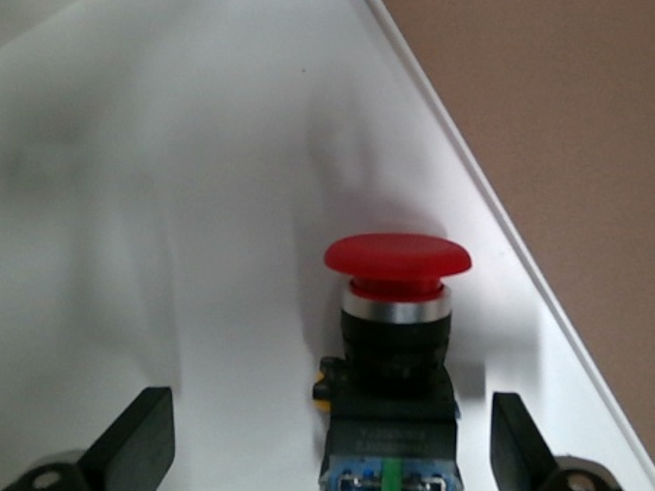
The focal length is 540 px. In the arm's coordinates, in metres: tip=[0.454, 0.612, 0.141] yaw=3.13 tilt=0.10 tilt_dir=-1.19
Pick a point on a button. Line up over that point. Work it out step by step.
Button: at (389, 389)
Spot straight below the gripper: (337, 404)
Gap right in the picture ≈ 0.016 m
Gap up in the picture ≈ 0.014 m
Picture right, in the arm's axes = (cos(yaw), sin(yaw)) = (cos(3.13), sin(3.13)) = (-1.000, 0.012)
Picture up, in the arm's axes = (-sin(yaw), cos(yaw)) = (-0.012, -1.000)
Move = gap right · picture right + gap up · picture up = 0.016 · (-1.000, 0.012) + 0.014 · (-0.012, -1.000) = (-0.016, -0.014) m
Target = tip + move = (0.454, 0.612) + (-0.016, -0.014) = (0.438, 0.598) m
Length of the move = √((-0.016)² + (-0.014)²) = 0.021 m
Lined up already (within 0.02 m)? 0.021 ≥ 0.02, so no
